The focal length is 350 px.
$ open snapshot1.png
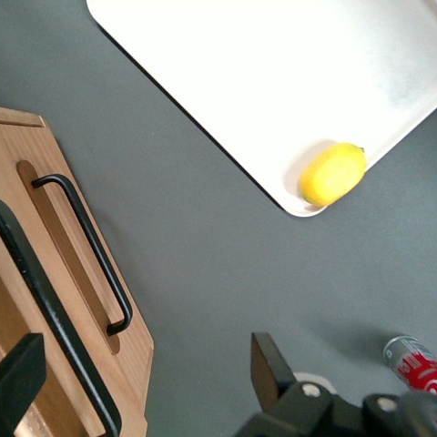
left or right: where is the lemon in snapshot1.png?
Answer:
right
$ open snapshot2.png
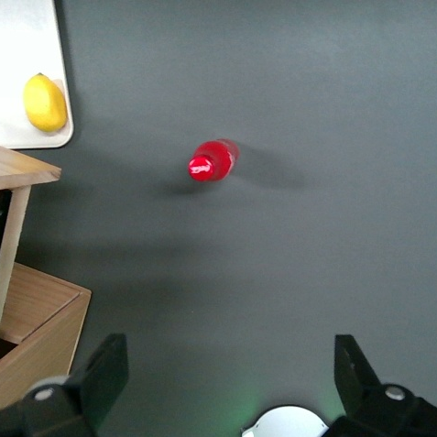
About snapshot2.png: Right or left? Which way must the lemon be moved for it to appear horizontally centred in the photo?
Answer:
right
